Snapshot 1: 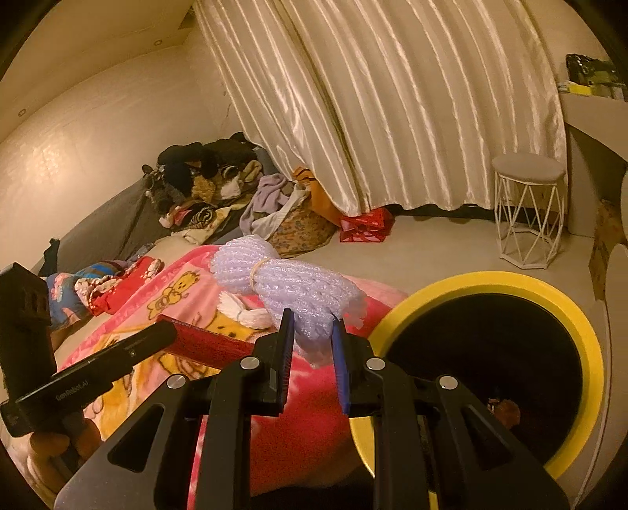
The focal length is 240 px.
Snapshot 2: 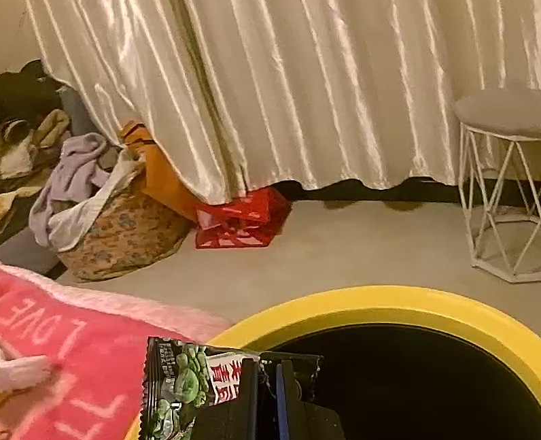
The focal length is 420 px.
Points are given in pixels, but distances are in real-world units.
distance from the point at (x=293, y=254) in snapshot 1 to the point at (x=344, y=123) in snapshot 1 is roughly 92 cm
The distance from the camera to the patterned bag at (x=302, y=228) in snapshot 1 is 154 cm.
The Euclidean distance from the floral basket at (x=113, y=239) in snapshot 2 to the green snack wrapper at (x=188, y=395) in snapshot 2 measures 146 cm.
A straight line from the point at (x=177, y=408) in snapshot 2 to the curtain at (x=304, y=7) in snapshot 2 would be 129 cm long.
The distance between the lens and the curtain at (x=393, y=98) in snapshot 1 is 101 cm.
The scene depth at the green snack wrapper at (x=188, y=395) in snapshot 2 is 14 cm.
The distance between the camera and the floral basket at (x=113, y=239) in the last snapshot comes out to 149 cm.
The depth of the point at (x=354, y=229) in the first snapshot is 156 cm.
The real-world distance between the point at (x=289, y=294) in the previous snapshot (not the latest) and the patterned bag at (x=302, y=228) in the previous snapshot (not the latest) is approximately 143 cm.
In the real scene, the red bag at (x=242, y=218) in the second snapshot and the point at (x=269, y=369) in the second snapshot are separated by 144 cm, point to point.
